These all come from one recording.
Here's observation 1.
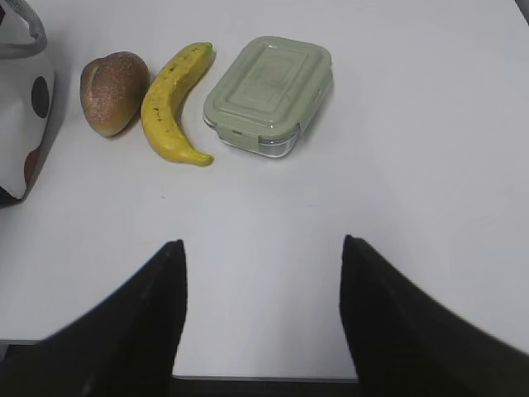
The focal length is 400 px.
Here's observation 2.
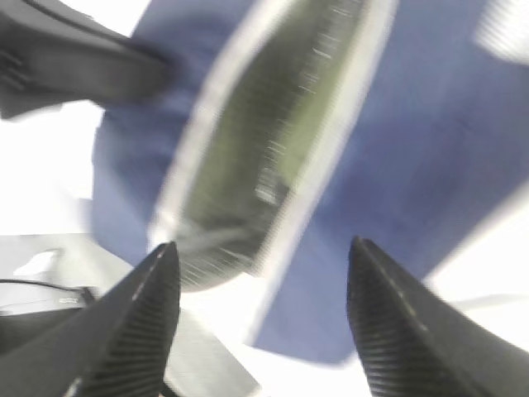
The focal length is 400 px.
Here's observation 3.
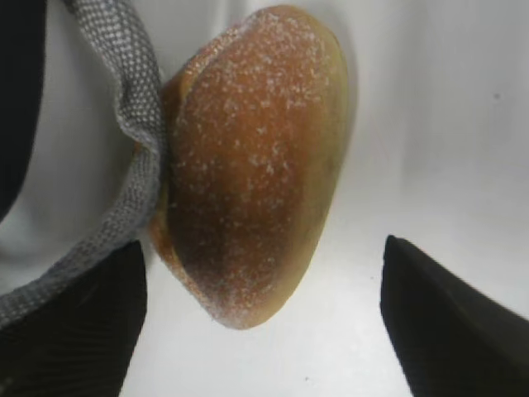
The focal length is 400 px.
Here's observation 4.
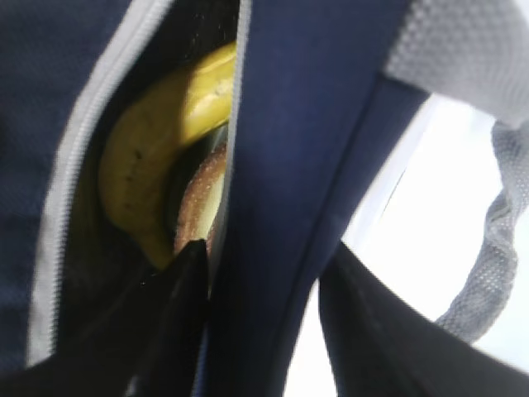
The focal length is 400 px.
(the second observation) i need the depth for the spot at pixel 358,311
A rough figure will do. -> About 107 mm
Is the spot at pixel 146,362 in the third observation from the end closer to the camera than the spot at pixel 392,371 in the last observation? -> No
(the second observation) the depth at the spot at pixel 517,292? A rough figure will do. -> About 242 mm
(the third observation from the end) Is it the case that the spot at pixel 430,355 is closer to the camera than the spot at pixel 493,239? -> Yes
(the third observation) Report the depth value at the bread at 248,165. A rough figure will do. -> About 123 mm
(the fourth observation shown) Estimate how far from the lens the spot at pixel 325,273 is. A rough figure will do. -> About 106 mm
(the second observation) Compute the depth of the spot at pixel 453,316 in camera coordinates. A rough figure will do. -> About 79 mm
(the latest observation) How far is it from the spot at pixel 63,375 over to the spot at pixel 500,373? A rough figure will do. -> About 65 mm
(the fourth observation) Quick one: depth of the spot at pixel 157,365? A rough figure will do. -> About 67 mm
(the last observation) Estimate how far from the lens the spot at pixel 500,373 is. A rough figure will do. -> About 60 mm
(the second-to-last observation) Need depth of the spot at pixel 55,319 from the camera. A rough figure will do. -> About 78 mm
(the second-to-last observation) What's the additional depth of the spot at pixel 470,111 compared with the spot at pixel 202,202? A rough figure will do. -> About 33 mm
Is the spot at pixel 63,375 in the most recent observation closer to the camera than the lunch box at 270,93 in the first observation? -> Yes
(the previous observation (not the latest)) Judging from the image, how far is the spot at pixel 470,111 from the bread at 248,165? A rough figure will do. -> About 94 mm
